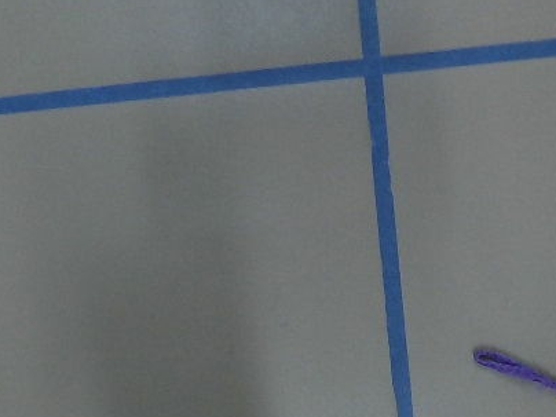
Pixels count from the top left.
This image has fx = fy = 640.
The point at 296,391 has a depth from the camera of 35.0 centimetres.
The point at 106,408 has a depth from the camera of 35.4 centimetres.
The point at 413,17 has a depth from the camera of 36.1 centimetres.
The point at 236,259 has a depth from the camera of 35.7 centimetres.
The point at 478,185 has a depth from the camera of 35.3 centimetres.
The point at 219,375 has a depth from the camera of 35.3 centimetres.
